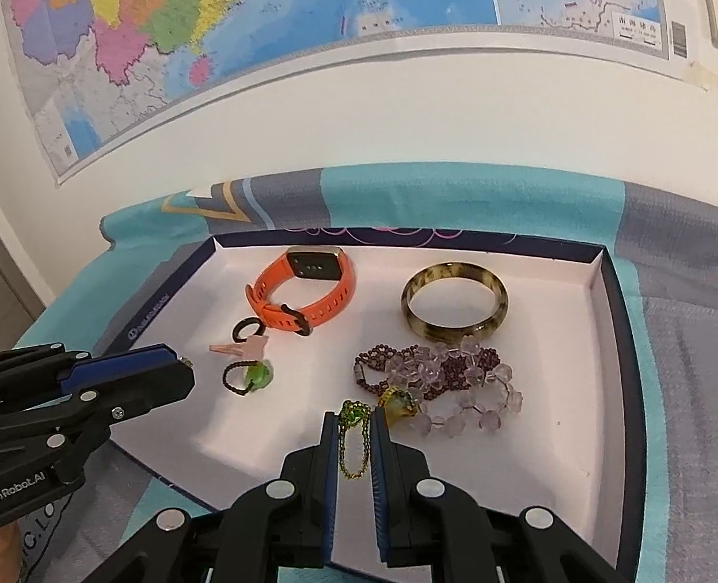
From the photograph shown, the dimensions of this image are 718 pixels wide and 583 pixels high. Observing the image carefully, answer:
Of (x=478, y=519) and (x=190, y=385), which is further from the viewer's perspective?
(x=190, y=385)

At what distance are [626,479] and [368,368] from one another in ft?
0.434

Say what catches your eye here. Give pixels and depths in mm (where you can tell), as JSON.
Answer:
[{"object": "map", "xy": [233, 7]}, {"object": "green ornament", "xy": [354, 433], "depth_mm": 120}, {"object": "green stone", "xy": [251, 380], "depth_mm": 178}]

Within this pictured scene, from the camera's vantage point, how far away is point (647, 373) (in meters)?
0.135

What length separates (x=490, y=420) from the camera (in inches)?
5.46

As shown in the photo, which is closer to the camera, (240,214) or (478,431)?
(478,431)

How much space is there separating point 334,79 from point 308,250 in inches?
6.06

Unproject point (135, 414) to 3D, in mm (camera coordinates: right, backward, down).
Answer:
(-87, -111, 45)

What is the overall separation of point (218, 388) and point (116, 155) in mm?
433

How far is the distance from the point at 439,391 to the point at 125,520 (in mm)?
182

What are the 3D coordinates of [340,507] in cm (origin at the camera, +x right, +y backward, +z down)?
(-0.7, -12.5, 8.8)

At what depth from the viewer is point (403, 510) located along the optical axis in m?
0.070

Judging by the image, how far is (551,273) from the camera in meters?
0.193

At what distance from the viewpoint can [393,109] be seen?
26.0 centimetres

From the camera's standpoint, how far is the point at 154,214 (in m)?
0.413

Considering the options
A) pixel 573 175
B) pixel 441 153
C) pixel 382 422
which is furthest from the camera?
pixel 441 153

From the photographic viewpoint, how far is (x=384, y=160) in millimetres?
291

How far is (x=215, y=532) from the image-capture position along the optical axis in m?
0.064
